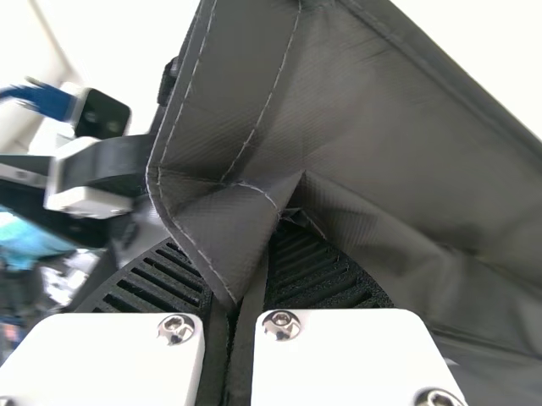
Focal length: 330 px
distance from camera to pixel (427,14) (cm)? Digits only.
45.2
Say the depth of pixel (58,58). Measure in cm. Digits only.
233.2
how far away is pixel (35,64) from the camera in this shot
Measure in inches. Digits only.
89.3
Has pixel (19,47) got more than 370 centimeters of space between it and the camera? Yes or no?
no
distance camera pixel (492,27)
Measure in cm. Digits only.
41.1
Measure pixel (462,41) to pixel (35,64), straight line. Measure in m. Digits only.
2.725
